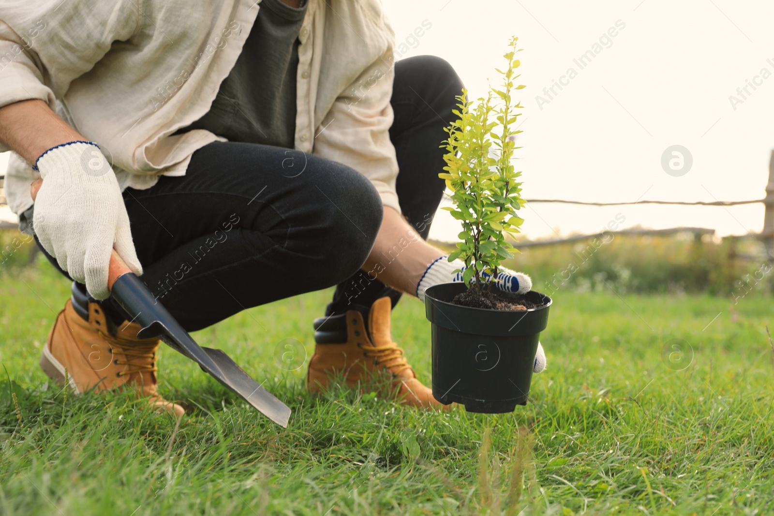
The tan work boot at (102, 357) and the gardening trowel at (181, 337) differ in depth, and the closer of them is the gardening trowel.
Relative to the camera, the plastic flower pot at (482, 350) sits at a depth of 88.2cm.
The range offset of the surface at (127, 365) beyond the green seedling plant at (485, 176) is 18.7cm.
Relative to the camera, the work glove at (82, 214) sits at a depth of 88.4cm.
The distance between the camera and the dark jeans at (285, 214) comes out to 97.7cm.
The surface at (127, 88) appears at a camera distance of 100.8cm.
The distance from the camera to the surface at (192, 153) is 100.7cm.
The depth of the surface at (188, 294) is 102.3cm.
